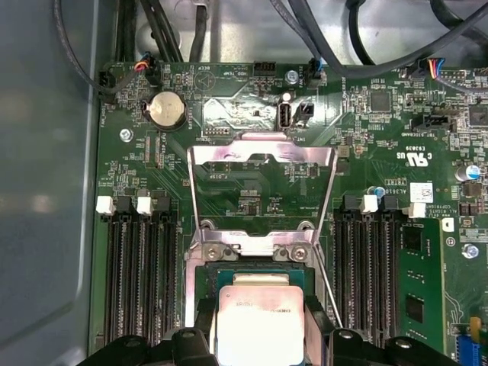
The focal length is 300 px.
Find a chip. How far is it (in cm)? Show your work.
Location: (380, 98)
Endpoints: (370, 101), (390, 101)
Span in pixels = 390 - 370 = 20 px
True span ≈ 1.1 cm
Depth = focal length * true span / span in pixels = 300 * 1.1 / 20 = 16.5 cm
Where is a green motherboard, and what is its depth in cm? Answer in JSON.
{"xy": [402, 133], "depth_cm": 17.4}
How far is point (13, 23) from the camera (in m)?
0.11
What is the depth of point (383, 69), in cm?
16.8
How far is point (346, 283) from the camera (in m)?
0.16
